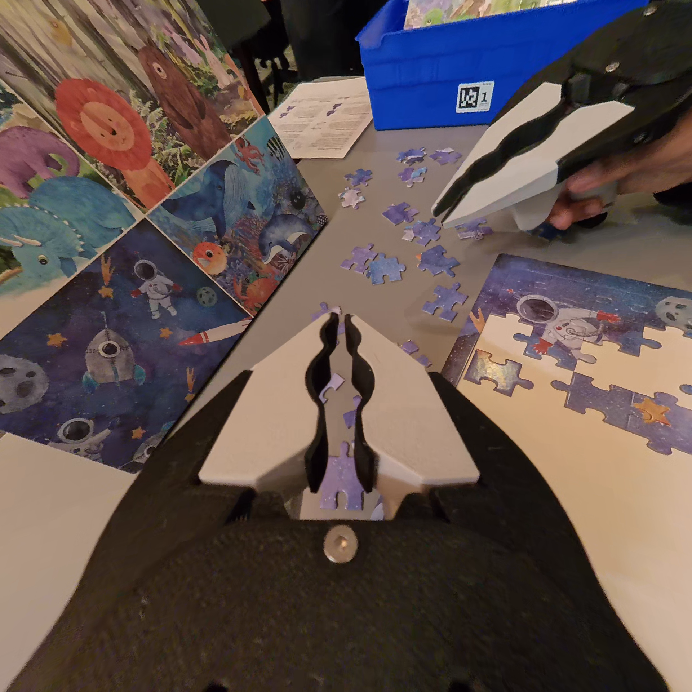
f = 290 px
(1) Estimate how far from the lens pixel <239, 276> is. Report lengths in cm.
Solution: 26.1 cm.
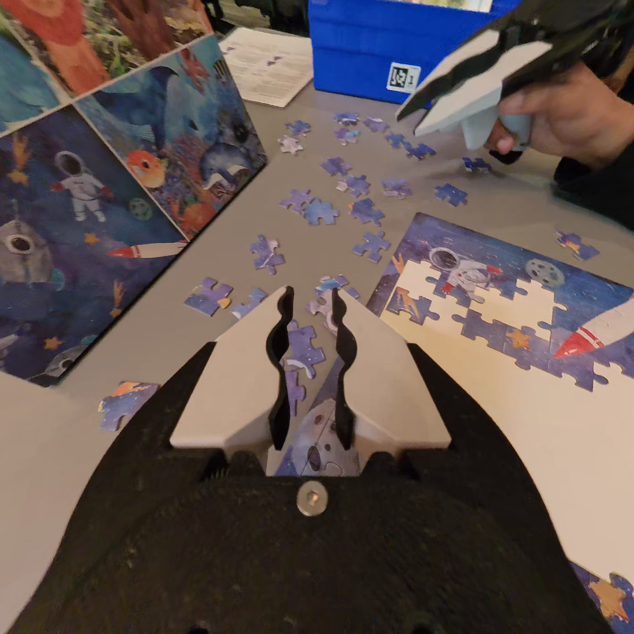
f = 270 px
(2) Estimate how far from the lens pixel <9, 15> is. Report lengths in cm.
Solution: 14.3 cm.
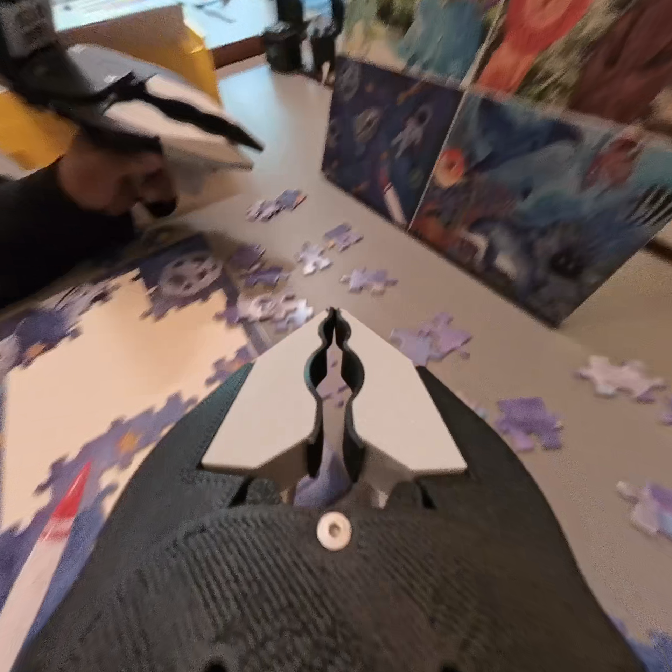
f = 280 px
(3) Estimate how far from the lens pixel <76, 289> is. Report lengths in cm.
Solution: 28.5 cm.
